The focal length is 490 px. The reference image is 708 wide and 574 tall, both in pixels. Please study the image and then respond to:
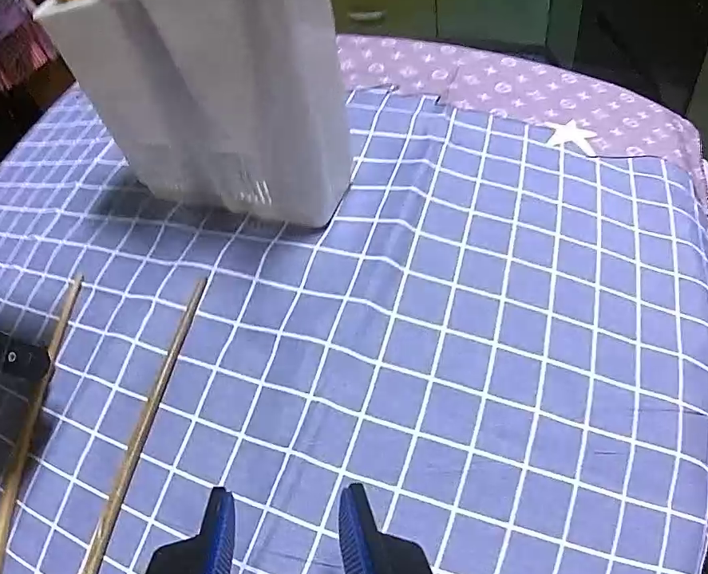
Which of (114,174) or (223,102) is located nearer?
(223,102)

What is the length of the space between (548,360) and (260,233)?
0.566ft

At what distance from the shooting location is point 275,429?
216mm

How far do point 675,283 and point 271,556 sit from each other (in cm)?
26.4

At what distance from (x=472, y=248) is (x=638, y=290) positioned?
0.326 feet

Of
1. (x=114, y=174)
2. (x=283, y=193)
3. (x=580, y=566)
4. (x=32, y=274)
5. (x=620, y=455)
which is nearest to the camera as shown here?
(x=580, y=566)

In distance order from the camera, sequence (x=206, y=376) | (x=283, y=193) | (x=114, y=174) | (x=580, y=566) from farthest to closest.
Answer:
(x=114, y=174), (x=283, y=193), (x=206, y=376), (x=580, y=566)

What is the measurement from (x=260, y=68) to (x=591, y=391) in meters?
0.21

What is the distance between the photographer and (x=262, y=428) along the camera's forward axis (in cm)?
21.7

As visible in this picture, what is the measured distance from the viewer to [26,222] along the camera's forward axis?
0.33 meters

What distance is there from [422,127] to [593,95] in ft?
0.53

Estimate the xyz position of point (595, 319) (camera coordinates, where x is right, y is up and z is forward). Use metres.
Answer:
(0.128, -0.011, 0.237)

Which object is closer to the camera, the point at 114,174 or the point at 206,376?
the point at 206,376

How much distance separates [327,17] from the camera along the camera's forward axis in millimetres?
202

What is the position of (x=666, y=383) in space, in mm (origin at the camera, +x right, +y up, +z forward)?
(163, -39, 213)

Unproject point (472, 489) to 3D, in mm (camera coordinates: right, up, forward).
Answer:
(53, -84, 194)

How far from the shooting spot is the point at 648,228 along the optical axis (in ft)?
0.89

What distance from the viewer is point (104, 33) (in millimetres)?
188

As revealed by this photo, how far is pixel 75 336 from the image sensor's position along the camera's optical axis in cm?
25.7

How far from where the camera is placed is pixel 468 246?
267mm

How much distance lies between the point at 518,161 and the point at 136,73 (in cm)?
23.1

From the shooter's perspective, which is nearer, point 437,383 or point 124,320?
point 437,383

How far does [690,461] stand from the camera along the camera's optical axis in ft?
0.62
